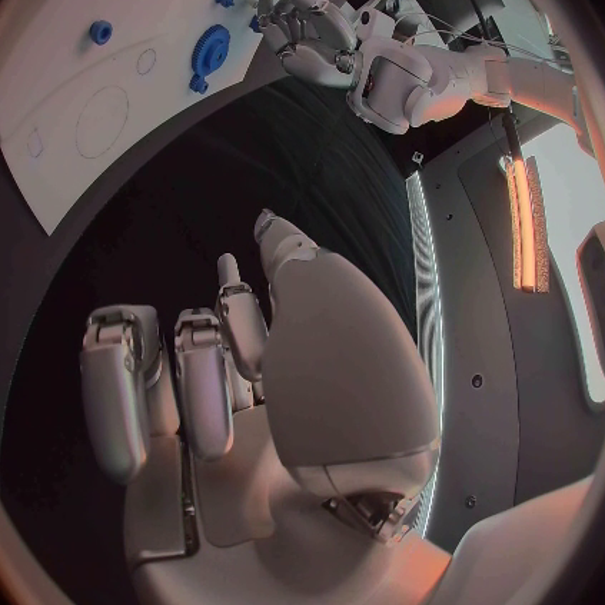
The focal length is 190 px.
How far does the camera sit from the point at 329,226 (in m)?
1.024

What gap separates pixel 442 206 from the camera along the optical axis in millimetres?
1882

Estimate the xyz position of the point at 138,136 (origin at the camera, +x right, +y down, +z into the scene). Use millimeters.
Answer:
(-194, -159, 143)

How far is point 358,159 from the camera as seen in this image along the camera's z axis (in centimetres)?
156.9

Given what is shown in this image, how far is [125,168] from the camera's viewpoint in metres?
0.165

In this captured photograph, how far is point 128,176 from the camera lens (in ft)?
0.589

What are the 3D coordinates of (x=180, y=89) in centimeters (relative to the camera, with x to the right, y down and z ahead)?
(-15.2, -22.0, 15.6)

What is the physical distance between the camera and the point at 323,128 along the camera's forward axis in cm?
128.1

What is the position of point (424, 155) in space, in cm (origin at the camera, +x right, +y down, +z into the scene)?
(201.7, -186.3, 244.4)

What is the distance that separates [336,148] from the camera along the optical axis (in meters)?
1.335

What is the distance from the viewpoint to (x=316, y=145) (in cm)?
113.5

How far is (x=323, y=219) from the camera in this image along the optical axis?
100.1 centimetres
